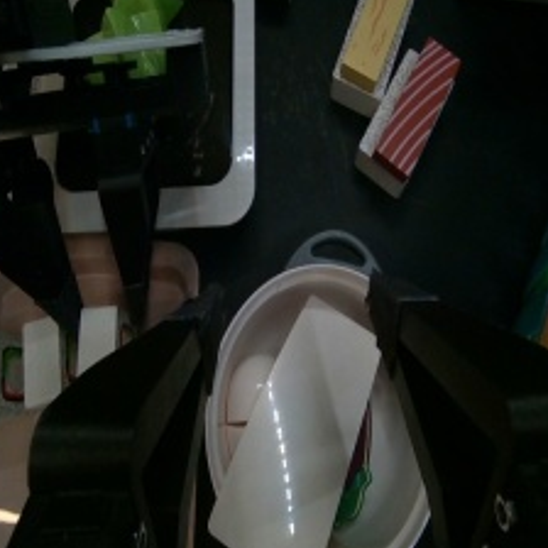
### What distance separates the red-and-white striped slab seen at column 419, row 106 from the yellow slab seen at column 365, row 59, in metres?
approx. 0.044 metres

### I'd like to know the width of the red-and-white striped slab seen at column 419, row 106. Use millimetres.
approx. 28 millimetres

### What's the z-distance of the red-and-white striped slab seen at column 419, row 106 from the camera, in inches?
approx. 10.3 inches

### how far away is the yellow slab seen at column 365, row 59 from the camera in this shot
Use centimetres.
approx. 26.4 centimetres

